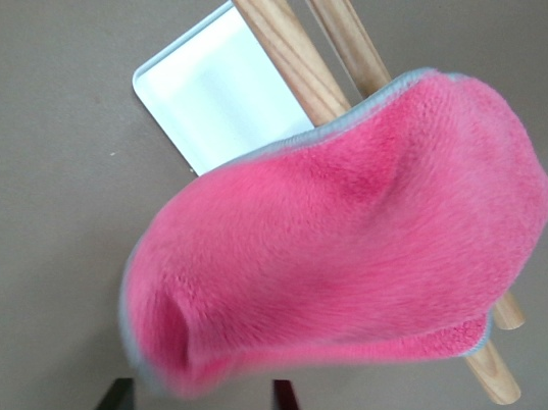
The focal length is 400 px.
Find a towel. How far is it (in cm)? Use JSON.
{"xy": [364, 239], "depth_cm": 13.6}
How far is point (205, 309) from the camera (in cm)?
14.3
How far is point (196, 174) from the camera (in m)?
0.26
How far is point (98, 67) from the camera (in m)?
0.24
